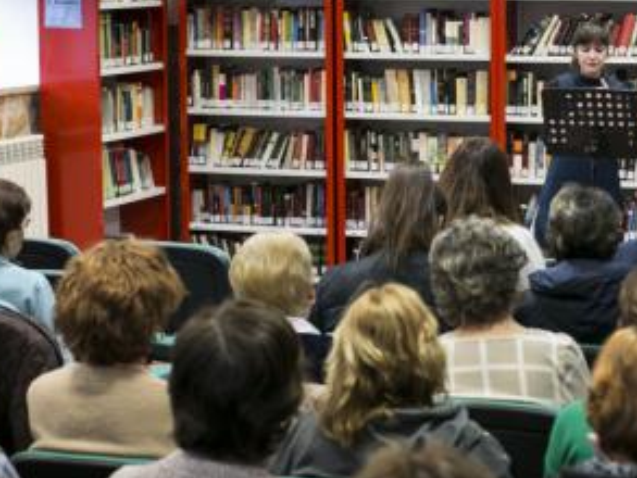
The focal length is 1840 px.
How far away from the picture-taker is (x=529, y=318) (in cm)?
512

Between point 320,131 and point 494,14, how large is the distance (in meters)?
1.38

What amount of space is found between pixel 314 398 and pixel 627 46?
6.55m

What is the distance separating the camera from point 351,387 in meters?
3.47

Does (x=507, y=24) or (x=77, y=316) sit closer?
(x=77, y=316)

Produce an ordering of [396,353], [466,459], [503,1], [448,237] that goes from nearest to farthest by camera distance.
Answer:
1. [466,459]
2. [396,353]
3. [448,237]
4. [503,1]

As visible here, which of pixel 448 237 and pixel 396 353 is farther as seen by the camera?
pixel 448 237

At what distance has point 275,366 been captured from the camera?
309 cm

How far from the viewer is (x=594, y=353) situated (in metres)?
4.58

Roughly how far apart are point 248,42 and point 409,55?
102 cm

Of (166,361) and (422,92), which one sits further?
(422,92)

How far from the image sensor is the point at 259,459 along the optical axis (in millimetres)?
3104

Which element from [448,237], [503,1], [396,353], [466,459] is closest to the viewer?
[466,459]

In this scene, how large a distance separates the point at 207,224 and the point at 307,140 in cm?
86

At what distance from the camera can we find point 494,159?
20.2 feet

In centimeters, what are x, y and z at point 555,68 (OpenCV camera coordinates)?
(134, -97, 1039)

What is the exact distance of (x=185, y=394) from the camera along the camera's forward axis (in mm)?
3094

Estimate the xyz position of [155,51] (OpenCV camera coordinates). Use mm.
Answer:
(-967, -1121, 11103)

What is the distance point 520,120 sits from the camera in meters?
10.3

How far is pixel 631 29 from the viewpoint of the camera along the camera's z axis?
32.9 feet

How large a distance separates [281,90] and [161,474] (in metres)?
7.97

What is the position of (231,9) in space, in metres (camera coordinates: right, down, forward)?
(-0.51, -1.35, 10.96)

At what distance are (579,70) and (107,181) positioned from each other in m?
3.29
